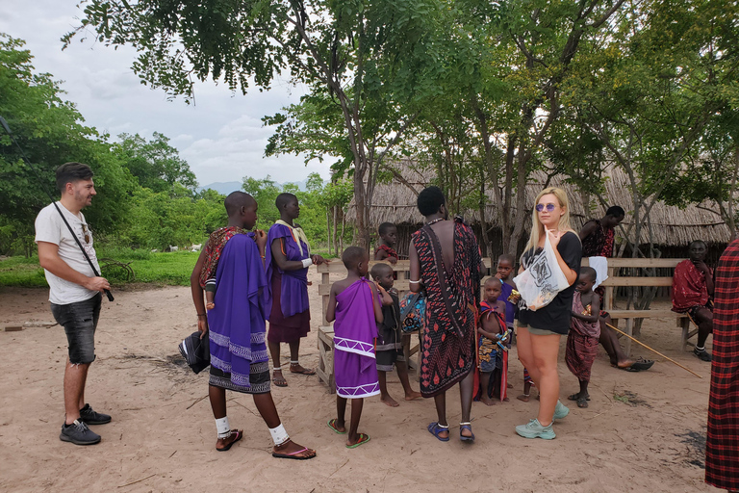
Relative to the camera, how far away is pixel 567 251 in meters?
3.20

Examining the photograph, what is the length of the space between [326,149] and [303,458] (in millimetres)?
6866

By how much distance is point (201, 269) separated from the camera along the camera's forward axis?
314 centimetres

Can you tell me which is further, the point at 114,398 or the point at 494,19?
the point at 494,19

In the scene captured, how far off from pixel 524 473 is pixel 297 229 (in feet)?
9.69

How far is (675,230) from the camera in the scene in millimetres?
11531

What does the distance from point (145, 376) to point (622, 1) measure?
773 centimetres

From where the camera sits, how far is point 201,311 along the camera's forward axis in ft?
10.4

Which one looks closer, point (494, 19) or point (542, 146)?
point (494, 19)

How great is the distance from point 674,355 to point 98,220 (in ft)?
37.7

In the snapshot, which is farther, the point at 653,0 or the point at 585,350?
the point at 653,0

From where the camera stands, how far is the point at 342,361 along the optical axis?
3.29 metres

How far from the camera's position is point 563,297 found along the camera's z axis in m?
3.26

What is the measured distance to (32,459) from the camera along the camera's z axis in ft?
10.2

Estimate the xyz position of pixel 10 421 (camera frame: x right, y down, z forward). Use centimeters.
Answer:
(-299, 145, 370)

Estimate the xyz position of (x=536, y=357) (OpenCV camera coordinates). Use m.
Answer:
(1.28, 0.85, 3.39)

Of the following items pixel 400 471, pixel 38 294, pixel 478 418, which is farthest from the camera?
pixel 38 294

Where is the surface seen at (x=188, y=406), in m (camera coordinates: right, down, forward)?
(-1.68, 1.49, 4.12)

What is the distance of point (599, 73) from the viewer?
244 inches

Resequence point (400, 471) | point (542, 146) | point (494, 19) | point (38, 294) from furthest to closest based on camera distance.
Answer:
point (38, 294) → point (542, 146) → point (494, 19) → point (400, 471)

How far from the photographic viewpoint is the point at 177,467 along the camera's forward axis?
10.0ft

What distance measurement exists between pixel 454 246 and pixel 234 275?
1.60 m

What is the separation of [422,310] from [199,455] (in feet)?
7.35
